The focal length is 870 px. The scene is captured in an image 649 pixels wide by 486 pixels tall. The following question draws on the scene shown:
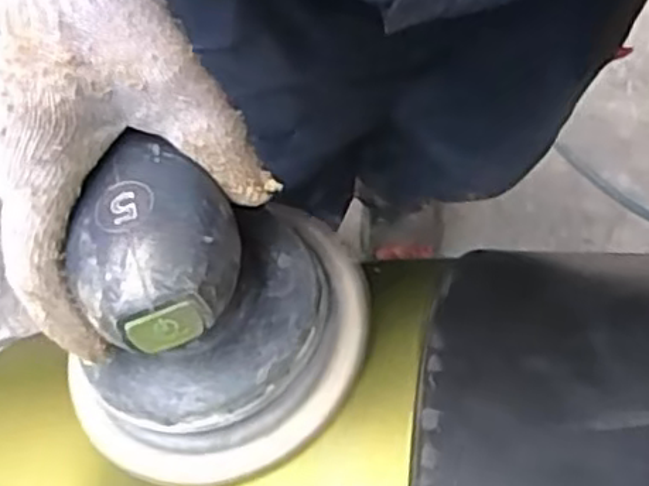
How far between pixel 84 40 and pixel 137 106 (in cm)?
3.2

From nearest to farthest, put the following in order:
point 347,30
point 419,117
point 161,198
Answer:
1. point 161,198
2. point 347,30
3. point 419,117

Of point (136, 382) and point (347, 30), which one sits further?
point (347, 30)

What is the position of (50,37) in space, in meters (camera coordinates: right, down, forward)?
(-0.103, -0.077, 0.323)

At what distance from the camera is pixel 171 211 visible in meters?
0.33

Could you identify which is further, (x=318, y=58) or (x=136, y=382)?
(x=318, y=58)

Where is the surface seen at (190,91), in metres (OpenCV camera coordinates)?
(-0.053, -0.060, 0.341)

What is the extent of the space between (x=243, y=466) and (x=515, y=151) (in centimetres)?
47.1

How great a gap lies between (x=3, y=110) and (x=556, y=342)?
255 mm

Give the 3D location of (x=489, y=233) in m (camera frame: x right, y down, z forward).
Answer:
(0.273, -0.015, 1.445)

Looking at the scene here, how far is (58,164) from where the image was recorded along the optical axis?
32.7cm

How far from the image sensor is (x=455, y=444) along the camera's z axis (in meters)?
0.36

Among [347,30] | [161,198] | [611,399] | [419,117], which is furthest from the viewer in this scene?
[419,117]

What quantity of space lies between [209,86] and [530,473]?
20.0 centimetres

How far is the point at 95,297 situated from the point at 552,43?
0.38 m

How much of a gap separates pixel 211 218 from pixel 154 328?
1.89 inches

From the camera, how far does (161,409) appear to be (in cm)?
36.8

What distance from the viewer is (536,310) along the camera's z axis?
41.6cm

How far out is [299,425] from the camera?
38.8 centimetres

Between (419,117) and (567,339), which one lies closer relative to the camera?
(567,339)

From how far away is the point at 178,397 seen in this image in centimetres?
36.8

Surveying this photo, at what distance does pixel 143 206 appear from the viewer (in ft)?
1.08

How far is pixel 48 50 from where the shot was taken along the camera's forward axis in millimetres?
322
